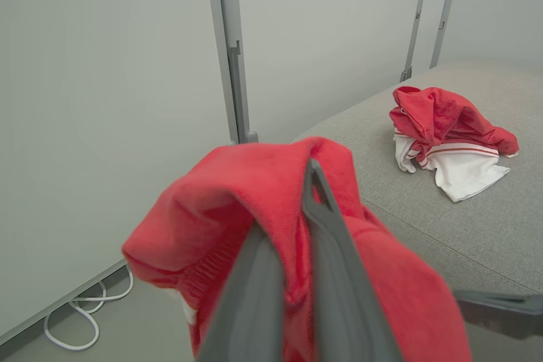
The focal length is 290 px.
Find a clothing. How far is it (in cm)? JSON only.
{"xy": [445, 135], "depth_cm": 47.8}
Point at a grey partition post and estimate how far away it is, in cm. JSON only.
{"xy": [227, 14], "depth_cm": 65.6}
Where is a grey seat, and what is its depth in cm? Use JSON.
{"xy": [518, 240], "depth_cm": 35.6}
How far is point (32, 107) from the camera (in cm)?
44.0
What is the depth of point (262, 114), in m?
0.856
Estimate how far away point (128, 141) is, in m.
0.577
